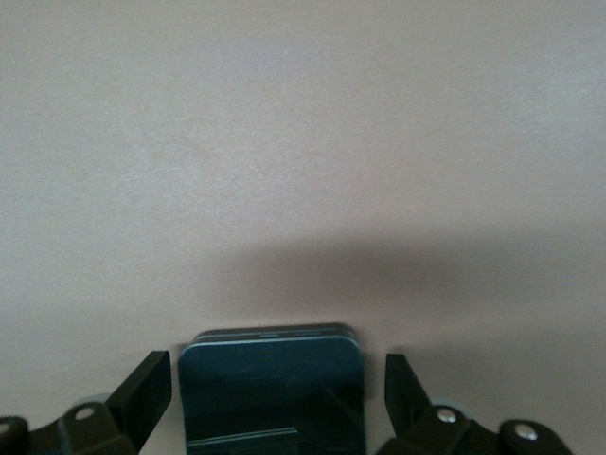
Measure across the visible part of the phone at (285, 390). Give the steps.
Physical span ≈ 7.3 cm
Edge pixels: (181, 393), (363, 389)
Span in pixels = √((363 − 181)² + (393 − 389)²) = 182 px
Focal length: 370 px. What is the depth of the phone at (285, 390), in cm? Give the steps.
Distance = focal length × physical span / span in pixels = 370 × 7.3 / 182 = 14.8 cm
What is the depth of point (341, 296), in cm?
15.5
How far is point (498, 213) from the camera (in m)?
0.152
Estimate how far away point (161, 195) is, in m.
0.157
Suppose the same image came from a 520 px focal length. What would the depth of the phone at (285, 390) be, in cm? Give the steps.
Distance = focal length × physical span / span in pixels = 520 × 7.3 / 182 = 20.9 cm
